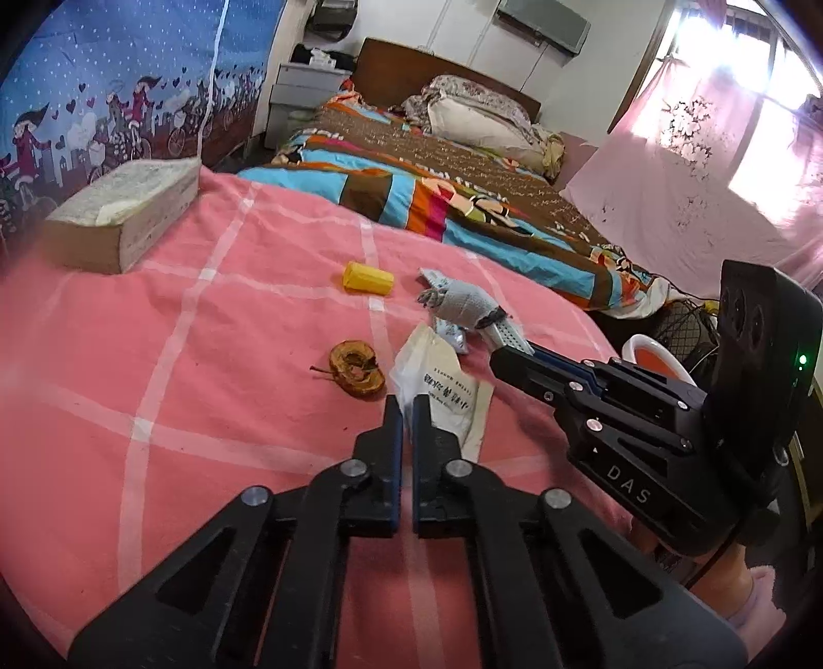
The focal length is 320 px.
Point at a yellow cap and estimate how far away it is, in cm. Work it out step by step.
Pixel: (358, 277)
Edge pixels: (343, 273), (391, 288)
Size in pixels = sqrt((391 - 343)^2 + (288 - 273)^2) = 50 px
Actual size ≈ 3.1 cm
Distance from the camera = focal length * actual size / size in pixels = 320 * 3.1 / 50 = 19.8 cm
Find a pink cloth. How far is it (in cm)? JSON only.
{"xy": [161, 389], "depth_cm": 10.0}
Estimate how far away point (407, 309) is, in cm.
19.3
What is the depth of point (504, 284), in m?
0.262
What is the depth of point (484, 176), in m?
1.123
